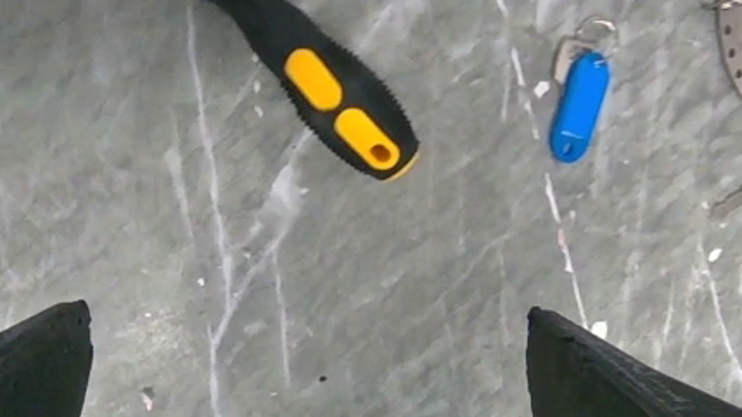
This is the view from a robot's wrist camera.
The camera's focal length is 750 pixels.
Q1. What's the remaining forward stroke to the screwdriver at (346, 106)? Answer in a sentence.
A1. The axial distance from the jaws to the screwdriver at (346, 106) is 0.117 m.

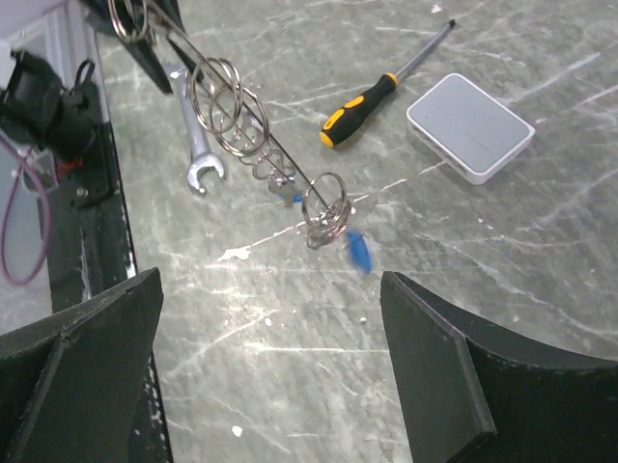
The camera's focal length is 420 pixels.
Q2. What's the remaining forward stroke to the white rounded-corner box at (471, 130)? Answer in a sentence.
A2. The axial distance from the jaws to the white rounded-corner box at (471, 130) is 0.249 m.

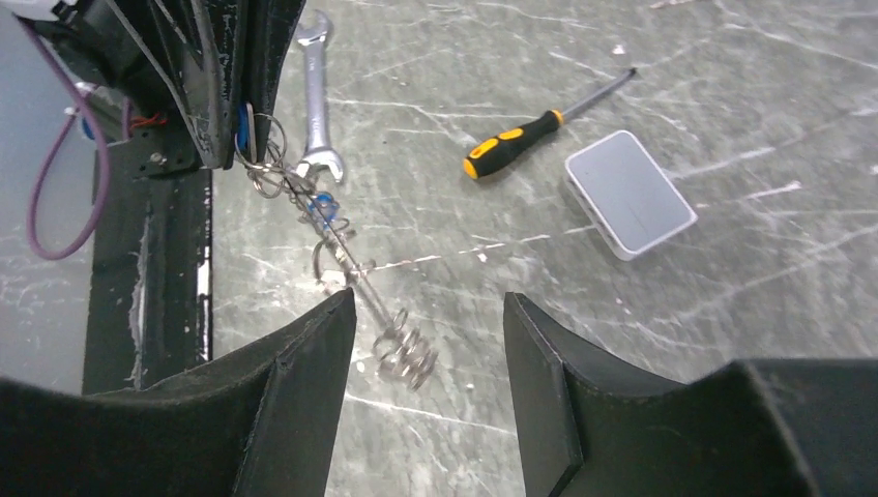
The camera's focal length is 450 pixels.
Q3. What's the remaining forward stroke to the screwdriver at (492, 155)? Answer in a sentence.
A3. The axial distance from the jaws to the screwdriver at (492, 155) is 0.242 m.

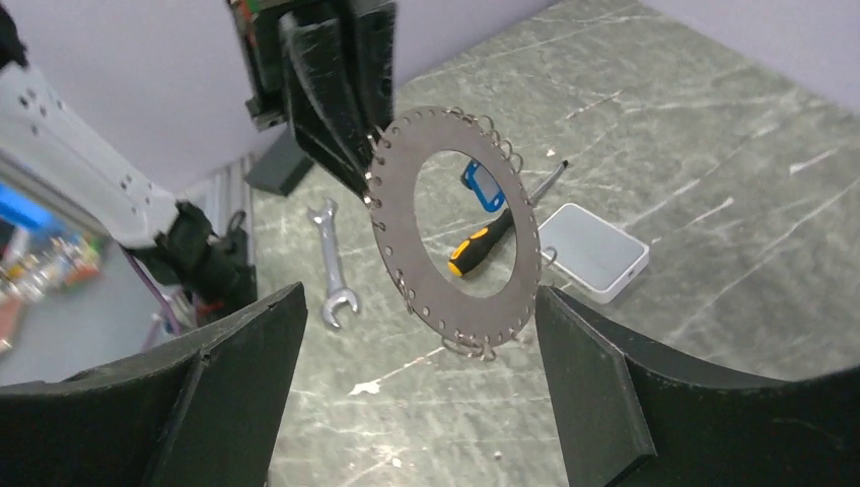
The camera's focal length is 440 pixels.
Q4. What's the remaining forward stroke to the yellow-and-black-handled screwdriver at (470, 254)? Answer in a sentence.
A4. The axial distance from the jaws to the yellow-and-black-handled screwdriver at (470, 254) is 0.219 m.

